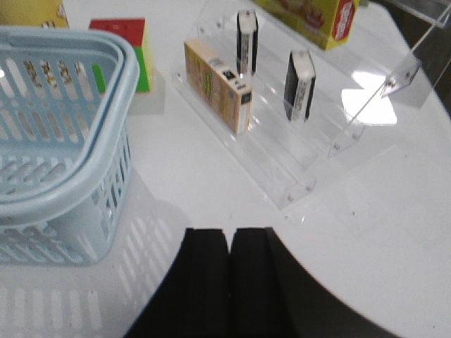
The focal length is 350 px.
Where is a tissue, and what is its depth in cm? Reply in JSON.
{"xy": [299, 84], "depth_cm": 40.0}
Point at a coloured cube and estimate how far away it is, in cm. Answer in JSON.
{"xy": [136, 34], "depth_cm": 54.3}
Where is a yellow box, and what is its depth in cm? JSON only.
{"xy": [317, 17], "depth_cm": 41.8}
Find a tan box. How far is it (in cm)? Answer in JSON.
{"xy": [219, 87], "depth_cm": 50.5}
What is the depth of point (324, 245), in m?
0.425
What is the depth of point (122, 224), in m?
0.434
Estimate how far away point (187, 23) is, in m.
0.738
